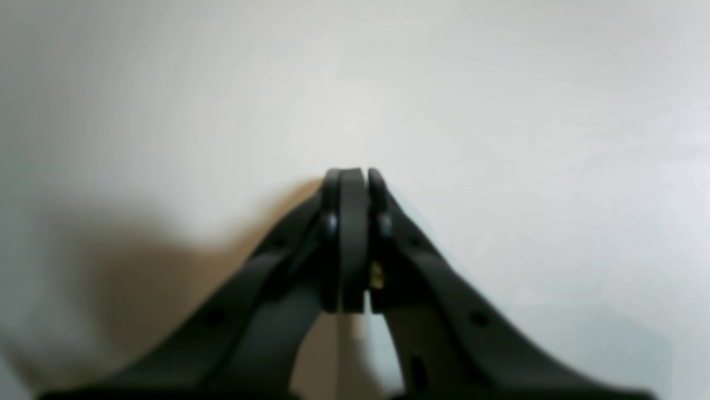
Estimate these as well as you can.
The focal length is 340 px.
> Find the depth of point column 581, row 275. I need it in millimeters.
Roughly 105 mm
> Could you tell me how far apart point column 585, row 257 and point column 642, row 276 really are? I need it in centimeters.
Roughly 1.5 cm
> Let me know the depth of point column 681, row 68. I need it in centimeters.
Roughly 9.8 cm
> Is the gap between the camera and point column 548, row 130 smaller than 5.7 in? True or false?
True
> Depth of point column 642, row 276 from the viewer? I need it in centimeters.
Roughly 10.0 cm
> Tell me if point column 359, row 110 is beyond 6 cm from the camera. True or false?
True
